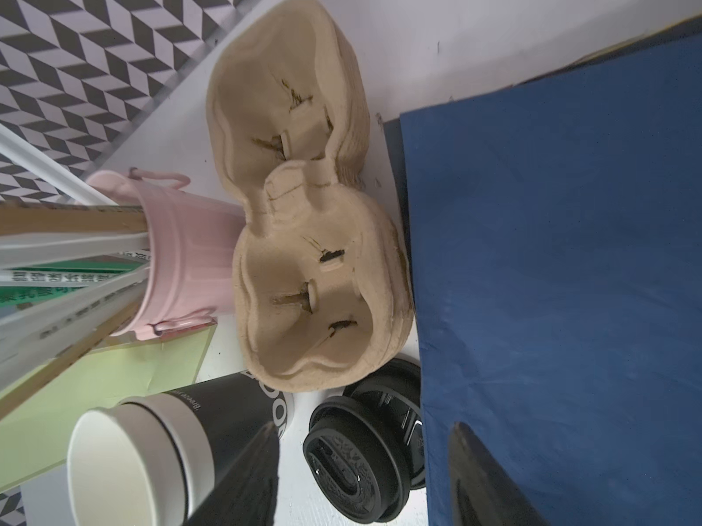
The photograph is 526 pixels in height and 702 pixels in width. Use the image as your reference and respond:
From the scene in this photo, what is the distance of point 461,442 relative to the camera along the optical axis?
77mm

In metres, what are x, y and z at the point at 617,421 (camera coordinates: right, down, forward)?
(0.109, 0.061, 0.116)

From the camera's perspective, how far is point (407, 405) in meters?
0.19

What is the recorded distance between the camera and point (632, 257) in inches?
4.53

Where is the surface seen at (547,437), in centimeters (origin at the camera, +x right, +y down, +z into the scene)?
(8.6, 7.2, 12.5)

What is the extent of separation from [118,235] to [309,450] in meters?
0.18

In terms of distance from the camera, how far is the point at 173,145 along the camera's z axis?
1.120 ft

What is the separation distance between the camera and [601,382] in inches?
4.67

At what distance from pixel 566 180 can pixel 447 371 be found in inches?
3.76

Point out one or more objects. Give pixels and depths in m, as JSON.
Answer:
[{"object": "tan pulp carrier", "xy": [306, 254], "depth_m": 0.206}]

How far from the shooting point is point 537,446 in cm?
12.7

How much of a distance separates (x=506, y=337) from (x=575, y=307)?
30mm

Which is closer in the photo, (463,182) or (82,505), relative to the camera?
(463,182)

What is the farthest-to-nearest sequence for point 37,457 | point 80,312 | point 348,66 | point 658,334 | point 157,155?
1. point 157,155
2. point 37,457
3. point 348,66
4. point 80,312
5. point 658,334

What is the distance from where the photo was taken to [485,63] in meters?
0.19

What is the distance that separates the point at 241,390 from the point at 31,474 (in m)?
0.16

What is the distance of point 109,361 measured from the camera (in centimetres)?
21.9
